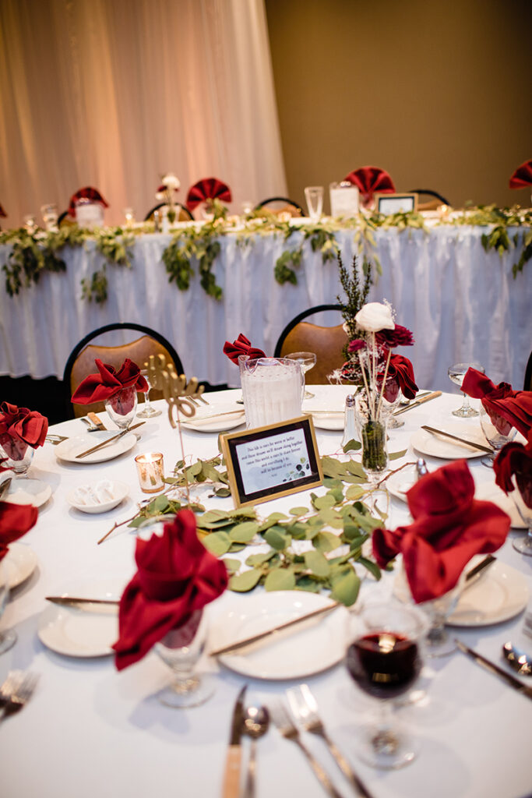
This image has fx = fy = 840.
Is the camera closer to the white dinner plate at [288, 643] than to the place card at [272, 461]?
Yes
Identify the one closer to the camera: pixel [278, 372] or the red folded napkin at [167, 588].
red folded napkin at [167, 588]
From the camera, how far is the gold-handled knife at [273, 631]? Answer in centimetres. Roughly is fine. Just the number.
111
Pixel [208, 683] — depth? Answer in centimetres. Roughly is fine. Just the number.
107
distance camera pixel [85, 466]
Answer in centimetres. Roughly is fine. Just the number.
174
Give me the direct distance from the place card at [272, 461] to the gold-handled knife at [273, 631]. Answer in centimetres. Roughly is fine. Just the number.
42
